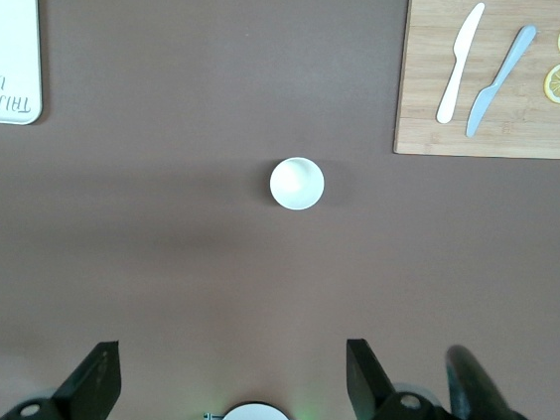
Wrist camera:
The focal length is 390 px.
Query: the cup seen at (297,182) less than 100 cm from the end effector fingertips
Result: yep
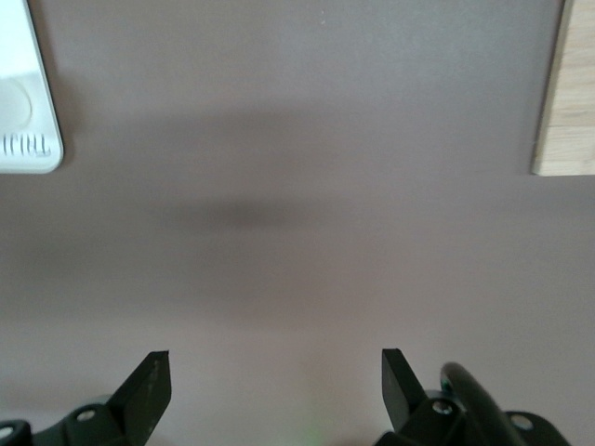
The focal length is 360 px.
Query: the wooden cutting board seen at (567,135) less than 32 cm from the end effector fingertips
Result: nope
